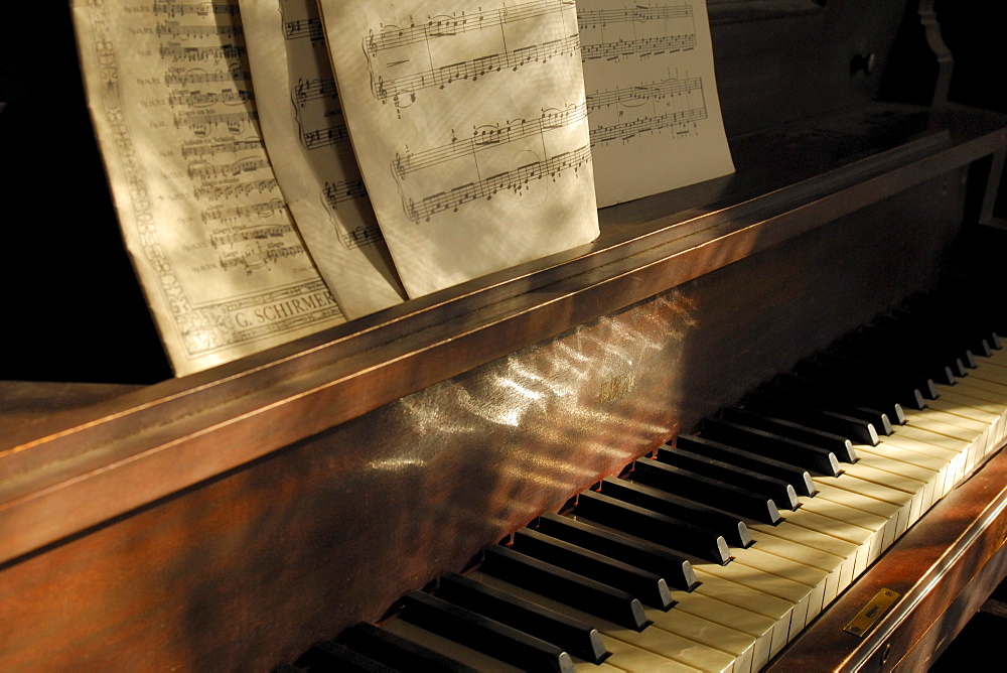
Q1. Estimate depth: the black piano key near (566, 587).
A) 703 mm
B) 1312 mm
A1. A

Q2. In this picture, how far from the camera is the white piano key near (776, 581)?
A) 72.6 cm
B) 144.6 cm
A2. A

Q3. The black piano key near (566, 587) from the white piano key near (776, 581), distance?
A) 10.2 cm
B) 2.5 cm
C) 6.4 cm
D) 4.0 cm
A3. A

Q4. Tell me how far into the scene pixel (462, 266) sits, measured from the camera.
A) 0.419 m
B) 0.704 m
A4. B

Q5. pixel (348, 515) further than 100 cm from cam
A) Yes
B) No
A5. B

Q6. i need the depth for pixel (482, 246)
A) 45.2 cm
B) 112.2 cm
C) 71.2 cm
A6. C

